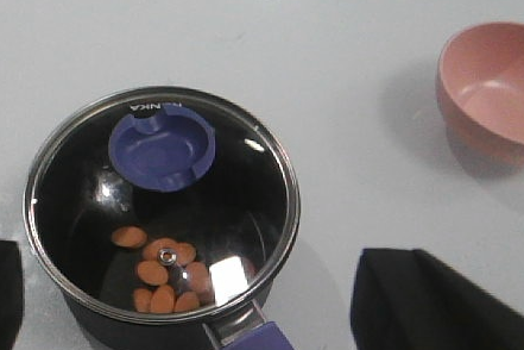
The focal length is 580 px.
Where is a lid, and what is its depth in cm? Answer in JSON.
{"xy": [190, 180], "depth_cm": 32.8}
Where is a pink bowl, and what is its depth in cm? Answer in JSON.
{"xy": [502, 70], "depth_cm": 51.5}
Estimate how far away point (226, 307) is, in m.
0.329
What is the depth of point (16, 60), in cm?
56.5
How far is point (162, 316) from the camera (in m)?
0.326
